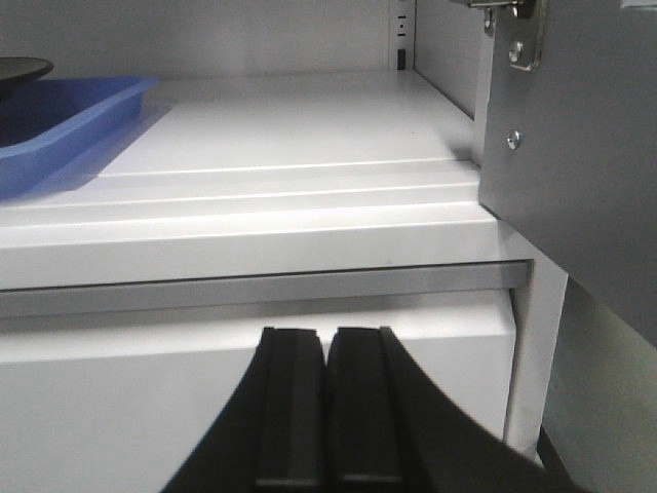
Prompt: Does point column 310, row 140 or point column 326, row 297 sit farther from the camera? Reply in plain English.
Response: The farther one is point column 310, row 140.

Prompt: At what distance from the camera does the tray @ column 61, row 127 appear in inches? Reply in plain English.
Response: Maybe 12.1 inches.

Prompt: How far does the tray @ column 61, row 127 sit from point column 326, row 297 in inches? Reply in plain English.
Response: About 7.5 inches, straight-line.

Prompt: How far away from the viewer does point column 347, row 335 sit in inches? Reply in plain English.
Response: 4.1 inches.

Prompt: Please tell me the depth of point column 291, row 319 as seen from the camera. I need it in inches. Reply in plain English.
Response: 10.8 inches.

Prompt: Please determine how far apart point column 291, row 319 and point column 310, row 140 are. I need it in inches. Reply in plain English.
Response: The distance is about 6.1 inches.

